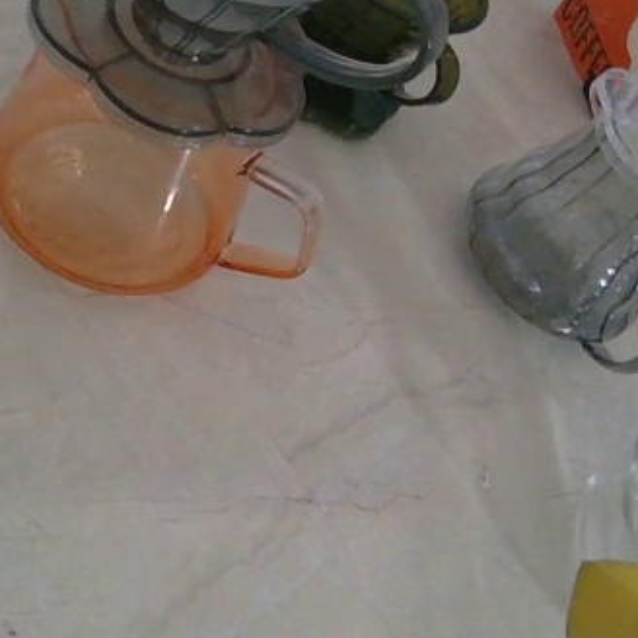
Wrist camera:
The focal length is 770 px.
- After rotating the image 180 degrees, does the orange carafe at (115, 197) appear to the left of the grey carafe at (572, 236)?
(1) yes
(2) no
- 2
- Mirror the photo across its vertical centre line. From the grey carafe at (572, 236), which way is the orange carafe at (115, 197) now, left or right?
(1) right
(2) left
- 1
